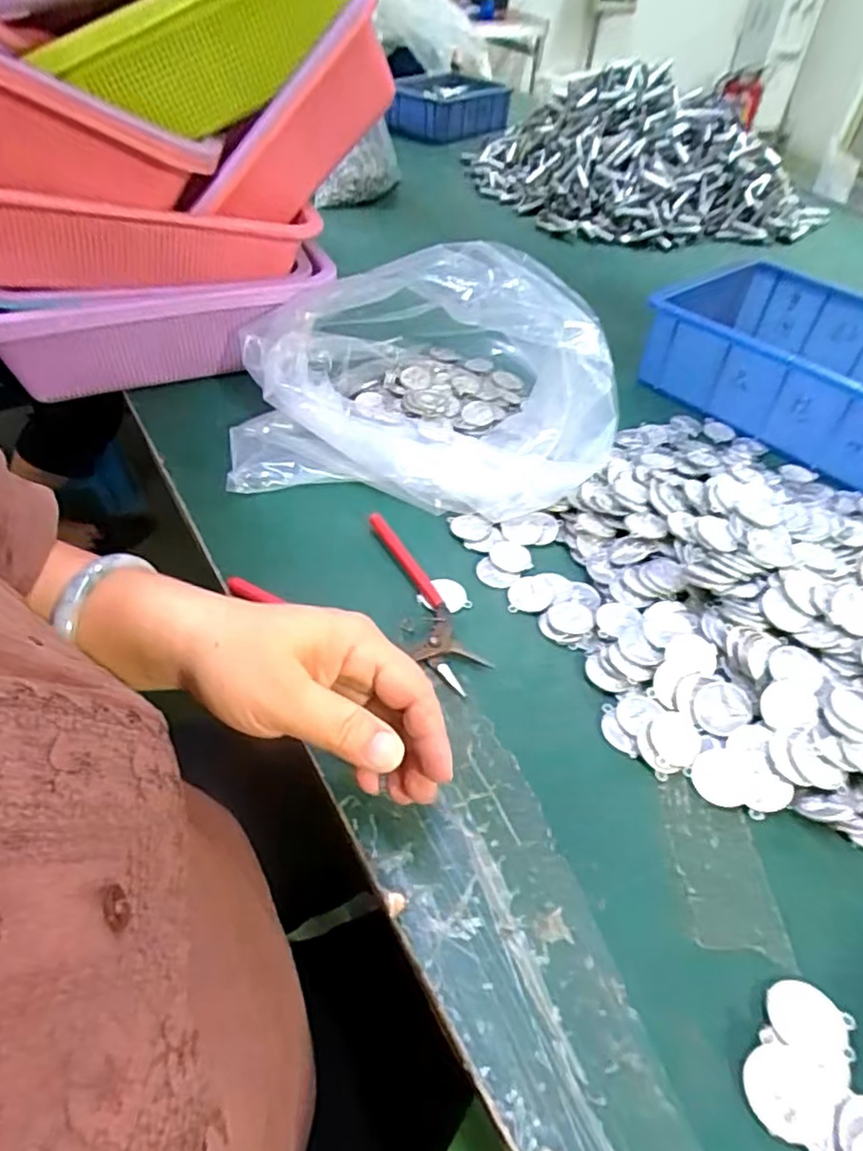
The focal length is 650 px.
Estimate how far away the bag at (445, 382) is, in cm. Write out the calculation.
Endpoints: (231, 431), (616, 428)
Real size ≈ 31.6 cm
Size in pixels = √((616 - 231)² + (431 - 428)²) = 385 px
Depth = focal length · real size / size in pixels = 650 · 31.6 / 385 = 53.4 cm
